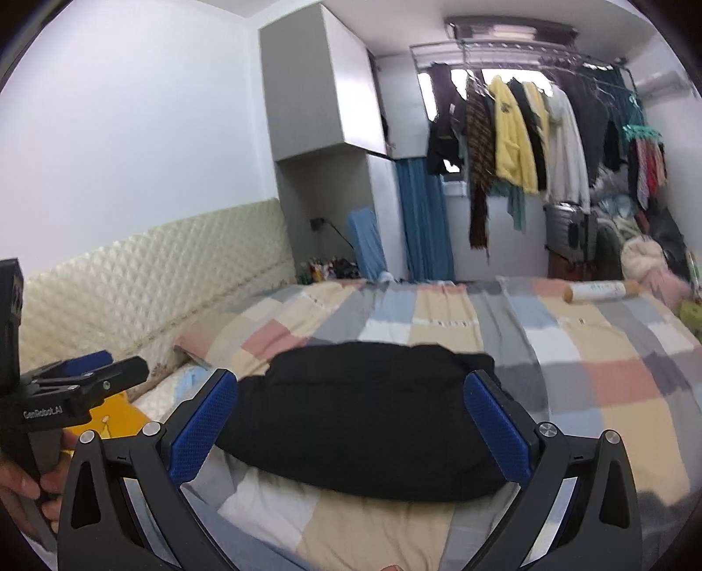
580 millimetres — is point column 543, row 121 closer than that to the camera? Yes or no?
no
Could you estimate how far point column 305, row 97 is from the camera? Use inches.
Point column 305, row 97 sits about 46.5 inches away.
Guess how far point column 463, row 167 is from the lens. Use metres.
That's 1.734 metres.
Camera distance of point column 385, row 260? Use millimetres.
Maybe 1843 millimetres.
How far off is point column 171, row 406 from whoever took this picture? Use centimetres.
Depth: 62.9 centimetres.
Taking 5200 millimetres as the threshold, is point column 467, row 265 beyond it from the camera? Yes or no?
no
